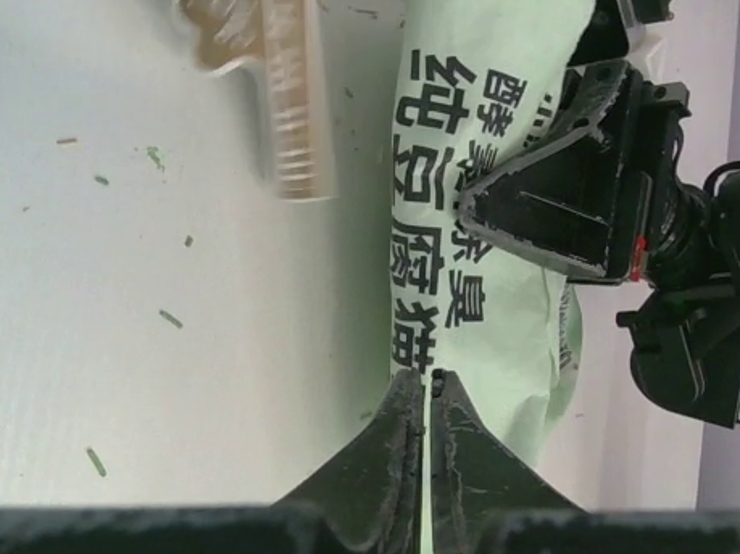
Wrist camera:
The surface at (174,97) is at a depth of 262 mm.
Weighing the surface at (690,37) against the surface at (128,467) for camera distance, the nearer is the surface at (128,467).
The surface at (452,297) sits 275 mm from the camera.
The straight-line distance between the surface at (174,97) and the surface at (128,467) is 134 mm.
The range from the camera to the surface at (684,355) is 363 mm.
